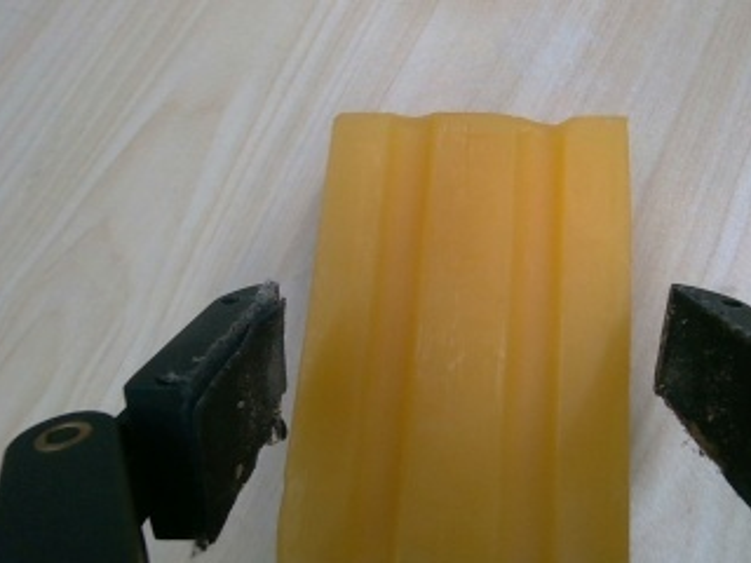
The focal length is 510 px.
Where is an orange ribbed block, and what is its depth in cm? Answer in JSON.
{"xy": [458, 439], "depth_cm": 10.6}
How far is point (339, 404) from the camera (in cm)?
11.1
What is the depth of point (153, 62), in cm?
17.4
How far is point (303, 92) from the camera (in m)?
0.164
